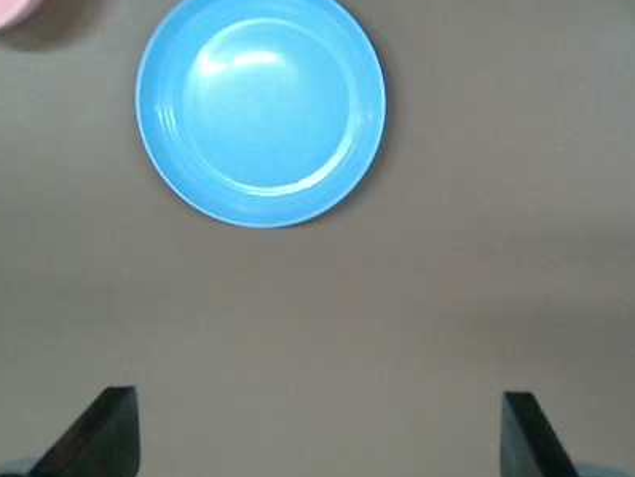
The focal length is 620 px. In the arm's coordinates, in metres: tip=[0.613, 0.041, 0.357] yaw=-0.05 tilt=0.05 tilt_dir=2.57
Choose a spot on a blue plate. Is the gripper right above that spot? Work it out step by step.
Blue plate: at (260, 98)
Spot straight below the gripper: (366, 212)
Gap right in the image: about -0.085 m
Gap up in the image: about 0.096 m
Image right, in the arm's axes = (cos(yaw), sin(yaw)) = (cos(-0.05), sin(-0.05)) = (0.999, -0.050)
Image up, in the arm's axes = (-sin(yaw), cos(yaw)) = (0.050, 0.999)
Move = gap right * image right + gap up * image up = -0.085 * (0.999, -0.050) + 0.096 * (0.050, 0.999) = (-0.080, 0.100) m
New position = tip + move = (0.613, 0.041) + (-0.080, 0.100) = (0.533, 0.141) m
Length of the move = sqrt((-0.080)^2 + 0.100^2) = 0.128 m
Lined up (within 0.02 m)? 0.128 >= 0.02, so no
